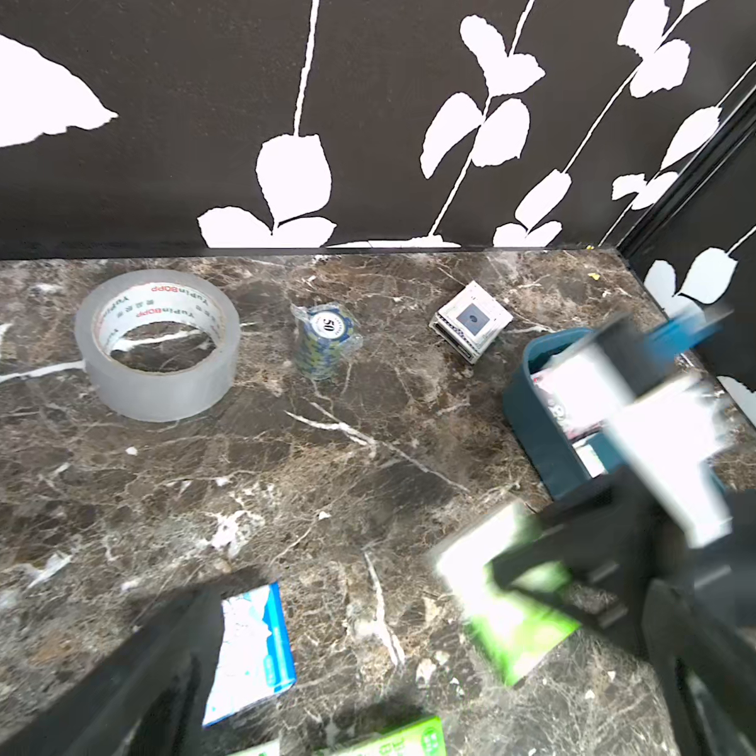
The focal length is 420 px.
Input: How far is the grey square located at (x=471, y=316) displaced sideways from the gripper fingers?
a: left 3.4 centimetres
b: right 3.4 centimetres
Output: b: right 3.4 centimetres
Input: Estimate the distance from the camera to the grey square located at (x=471, y=316).
a: 48.3 centimetres
b: 28.7 centimetres
Output: a: 48.3 centimetres
